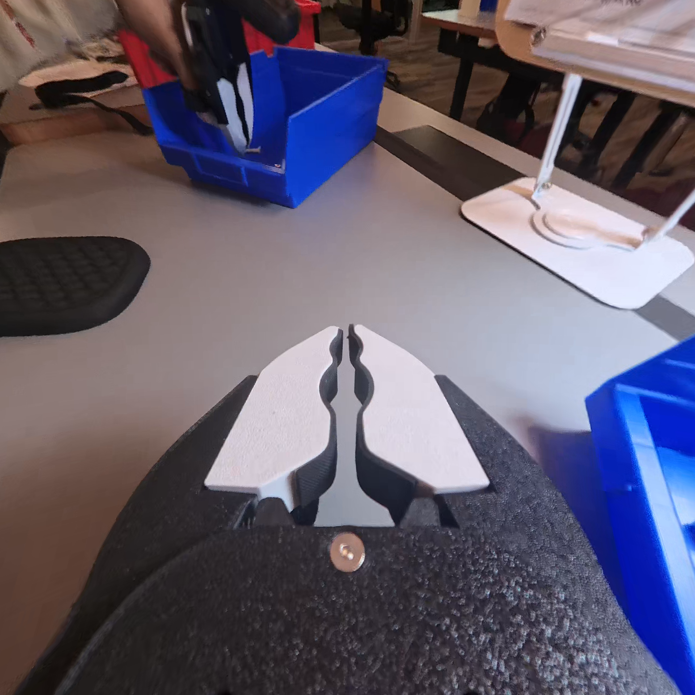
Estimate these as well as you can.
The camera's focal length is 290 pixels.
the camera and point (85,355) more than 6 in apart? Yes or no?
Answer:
Yes.
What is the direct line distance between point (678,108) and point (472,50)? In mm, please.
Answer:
About 1054 mm.
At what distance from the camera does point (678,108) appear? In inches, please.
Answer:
About 43.5 in.
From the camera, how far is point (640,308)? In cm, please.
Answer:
About 28.6 cm.
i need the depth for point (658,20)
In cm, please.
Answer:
About 21.1 cm.
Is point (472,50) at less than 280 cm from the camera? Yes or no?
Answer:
Yes.
